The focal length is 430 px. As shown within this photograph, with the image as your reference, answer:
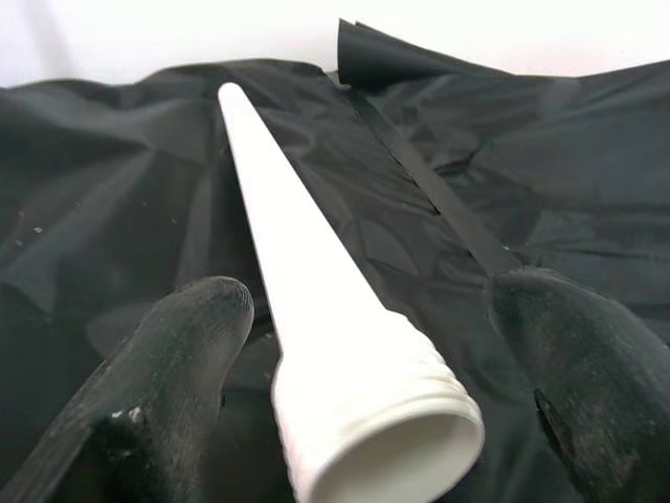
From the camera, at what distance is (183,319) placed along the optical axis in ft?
0.242

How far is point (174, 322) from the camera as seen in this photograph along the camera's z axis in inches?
2.82

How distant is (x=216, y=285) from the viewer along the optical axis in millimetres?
92

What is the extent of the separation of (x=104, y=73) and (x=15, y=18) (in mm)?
81

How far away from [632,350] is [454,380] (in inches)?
1.08

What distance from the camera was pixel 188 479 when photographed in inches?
2.62

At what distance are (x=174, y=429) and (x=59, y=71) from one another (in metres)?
0.492

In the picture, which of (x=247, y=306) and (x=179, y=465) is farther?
(x=247, y=306)

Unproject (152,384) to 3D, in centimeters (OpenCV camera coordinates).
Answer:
(-2.6, 2.0, 6.0)

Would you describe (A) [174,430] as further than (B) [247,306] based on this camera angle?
No

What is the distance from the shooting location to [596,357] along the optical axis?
0.216 feet

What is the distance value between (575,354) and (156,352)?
0.223 ft

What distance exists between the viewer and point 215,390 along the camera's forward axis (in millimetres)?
79

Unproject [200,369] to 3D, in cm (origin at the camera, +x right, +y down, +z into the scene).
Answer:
(-2.3, 2.1, 7.2)

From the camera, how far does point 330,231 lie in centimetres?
13.9

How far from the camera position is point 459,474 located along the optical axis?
0.088 meters
